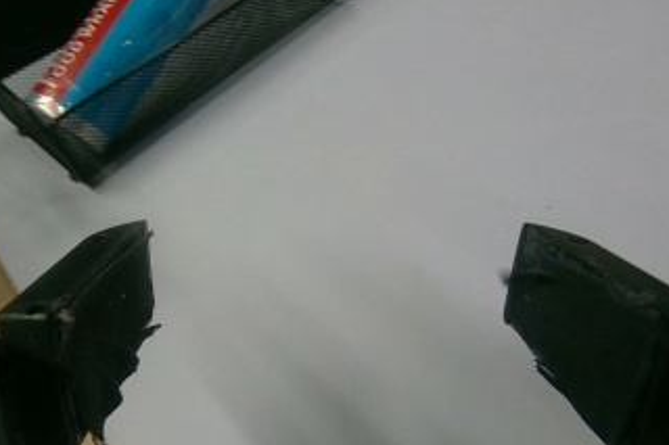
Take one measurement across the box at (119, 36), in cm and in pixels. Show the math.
Actual size ~ 4.9 cm
Opposite edges: (90, 12), (148, 59)
Apparent size = sqrt((148 - 90)**2 + (59 - 12)**2) = 75 px
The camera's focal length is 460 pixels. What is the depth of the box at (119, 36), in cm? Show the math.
Depth = focal length * actual size / apparent size = 460 * 4.9 / 75 = 30.1 cm
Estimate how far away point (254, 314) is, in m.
0.236
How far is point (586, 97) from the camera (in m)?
0.283
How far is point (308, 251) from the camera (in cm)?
25.4
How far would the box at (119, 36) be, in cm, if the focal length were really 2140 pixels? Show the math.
Depth = focal length * actual size / apparent size = 2140 * 4.9 / 75 = 139.8 cm
